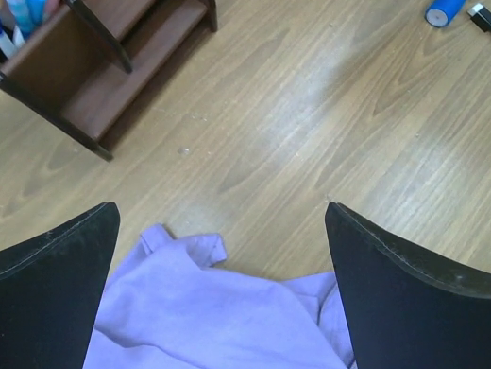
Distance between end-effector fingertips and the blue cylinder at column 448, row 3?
Around 371 mm

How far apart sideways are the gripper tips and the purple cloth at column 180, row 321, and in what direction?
Left 43 mm

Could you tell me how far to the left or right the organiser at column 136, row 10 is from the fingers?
Left 79 mm

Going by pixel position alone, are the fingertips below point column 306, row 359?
No

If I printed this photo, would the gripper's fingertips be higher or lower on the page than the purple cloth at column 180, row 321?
Higher

